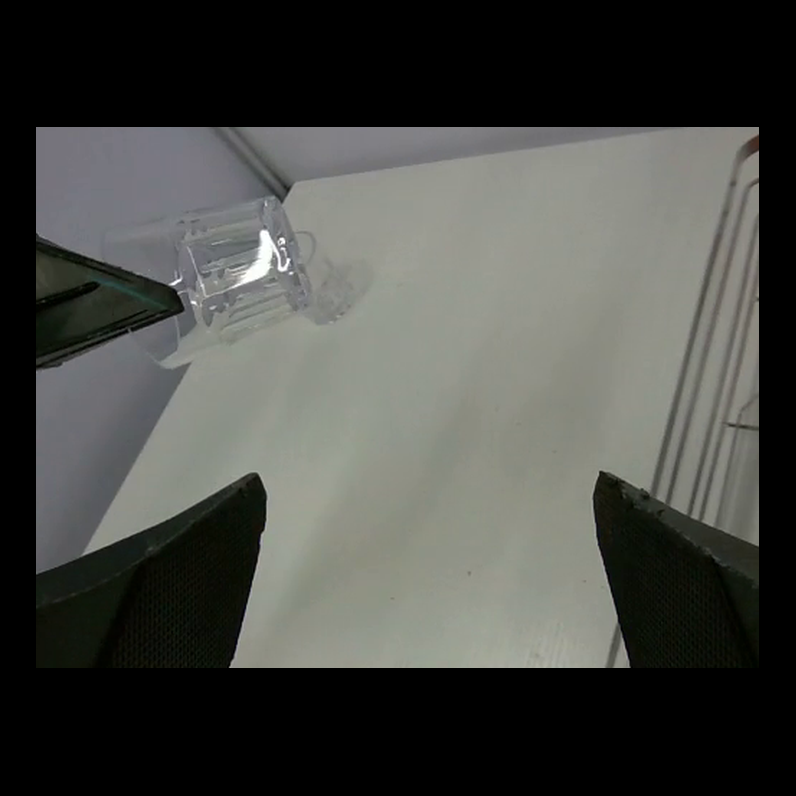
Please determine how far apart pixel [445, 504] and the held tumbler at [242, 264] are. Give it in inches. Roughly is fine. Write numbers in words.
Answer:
eleven inches
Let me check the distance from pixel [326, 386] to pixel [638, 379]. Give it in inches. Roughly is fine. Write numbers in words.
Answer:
fourteen inches
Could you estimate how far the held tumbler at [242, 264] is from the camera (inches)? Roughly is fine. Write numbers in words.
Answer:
twelve inches
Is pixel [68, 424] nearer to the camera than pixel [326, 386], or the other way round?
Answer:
pixel [326, 386]
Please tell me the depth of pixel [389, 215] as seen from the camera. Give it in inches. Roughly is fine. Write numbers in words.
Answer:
thirty inches
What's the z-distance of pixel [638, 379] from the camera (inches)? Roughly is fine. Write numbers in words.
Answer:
eighteen inches
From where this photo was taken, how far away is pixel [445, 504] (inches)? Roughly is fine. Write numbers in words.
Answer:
twenty inches
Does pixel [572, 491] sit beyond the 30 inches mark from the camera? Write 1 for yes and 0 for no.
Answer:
0
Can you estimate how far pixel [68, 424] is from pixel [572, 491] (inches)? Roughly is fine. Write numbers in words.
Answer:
twenty-seven inches
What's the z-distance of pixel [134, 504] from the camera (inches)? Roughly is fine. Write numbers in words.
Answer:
twenty-nine inches
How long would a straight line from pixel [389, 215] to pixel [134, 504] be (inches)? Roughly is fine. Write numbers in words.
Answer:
twenty inches
